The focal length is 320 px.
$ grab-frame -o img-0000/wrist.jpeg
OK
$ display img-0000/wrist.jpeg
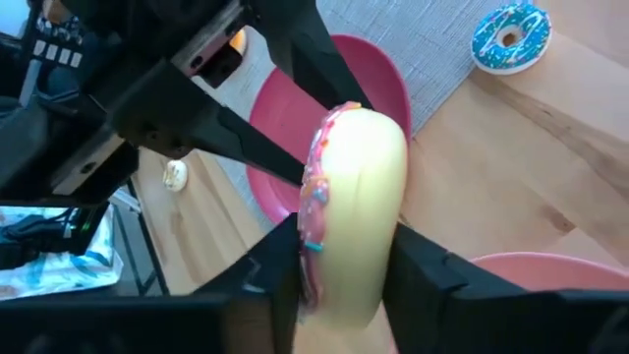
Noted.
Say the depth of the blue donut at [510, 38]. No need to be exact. approximately 22 cm
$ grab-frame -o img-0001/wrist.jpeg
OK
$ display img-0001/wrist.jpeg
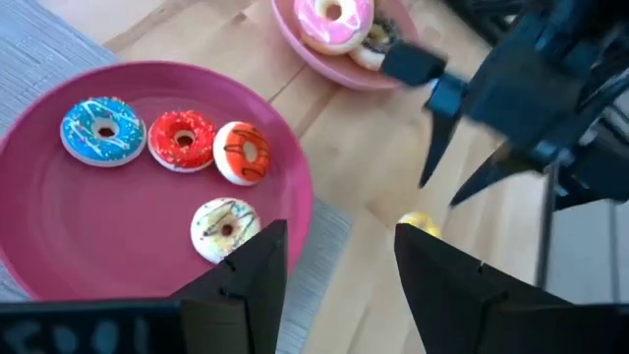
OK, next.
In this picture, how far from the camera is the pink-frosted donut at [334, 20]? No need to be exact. approximately 32 cm
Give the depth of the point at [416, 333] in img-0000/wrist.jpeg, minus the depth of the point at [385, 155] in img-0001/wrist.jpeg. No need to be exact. -29 cm
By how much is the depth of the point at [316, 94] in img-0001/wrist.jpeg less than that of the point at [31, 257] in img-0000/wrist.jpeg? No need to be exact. 30 cm
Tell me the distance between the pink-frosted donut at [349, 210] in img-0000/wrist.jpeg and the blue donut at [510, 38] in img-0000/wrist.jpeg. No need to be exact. approximately 21 cm
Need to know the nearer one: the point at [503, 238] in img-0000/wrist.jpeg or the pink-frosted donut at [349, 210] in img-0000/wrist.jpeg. the pink-frosted donut at [349, 210] in img-0000/wrist.jpeg
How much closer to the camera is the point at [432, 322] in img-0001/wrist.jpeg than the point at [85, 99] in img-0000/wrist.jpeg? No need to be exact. 4 cm
